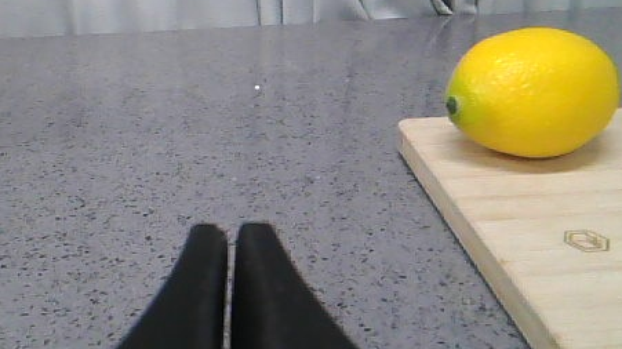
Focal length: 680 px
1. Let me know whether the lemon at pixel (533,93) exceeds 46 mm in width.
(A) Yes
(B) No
(A)
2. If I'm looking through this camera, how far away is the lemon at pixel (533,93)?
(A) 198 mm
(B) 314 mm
(B)
